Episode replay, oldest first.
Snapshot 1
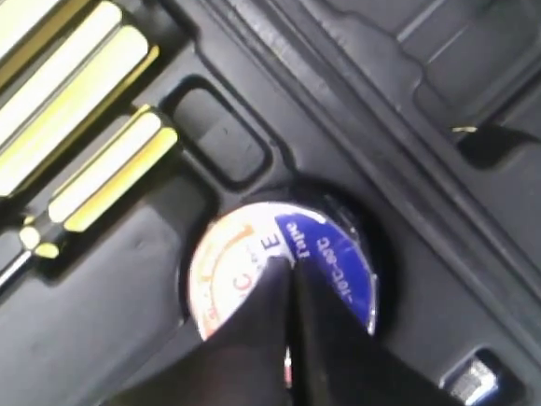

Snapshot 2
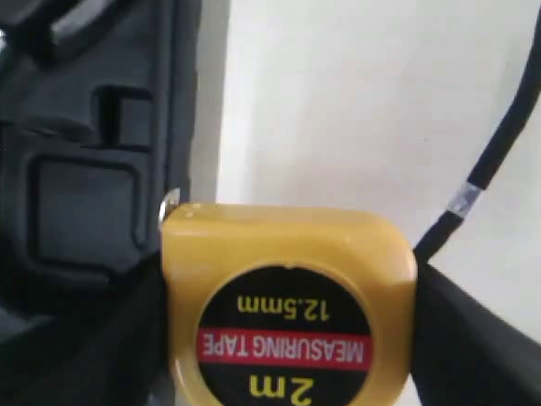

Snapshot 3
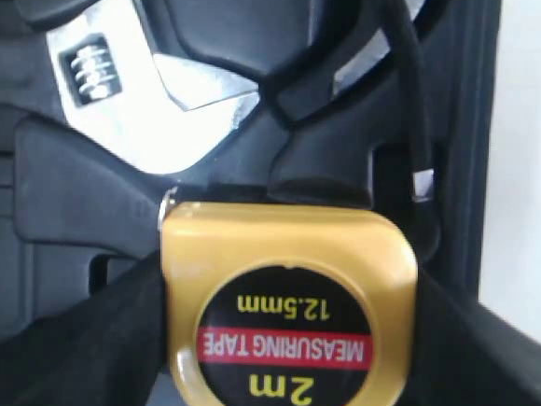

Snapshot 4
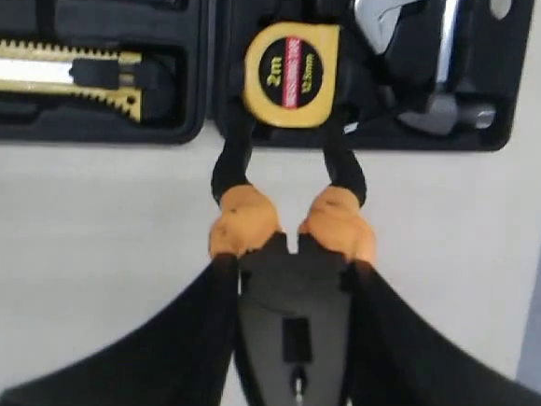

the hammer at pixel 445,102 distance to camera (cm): 30.0
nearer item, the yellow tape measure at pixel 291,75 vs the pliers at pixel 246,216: pliers
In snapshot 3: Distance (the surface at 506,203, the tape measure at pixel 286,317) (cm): 8.4
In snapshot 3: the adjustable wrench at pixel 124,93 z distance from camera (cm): 11.4
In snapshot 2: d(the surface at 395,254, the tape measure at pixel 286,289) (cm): 2.5
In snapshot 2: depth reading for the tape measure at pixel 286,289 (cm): 9.8
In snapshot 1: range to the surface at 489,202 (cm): 12.3
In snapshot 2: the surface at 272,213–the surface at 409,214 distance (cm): 8.2
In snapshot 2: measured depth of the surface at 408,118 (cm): 16.2
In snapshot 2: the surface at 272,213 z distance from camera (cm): 10.5
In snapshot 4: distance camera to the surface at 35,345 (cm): 28.7
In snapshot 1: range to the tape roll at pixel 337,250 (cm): 11.4
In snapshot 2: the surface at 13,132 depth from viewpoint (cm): 15.3
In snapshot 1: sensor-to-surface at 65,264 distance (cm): 13.2
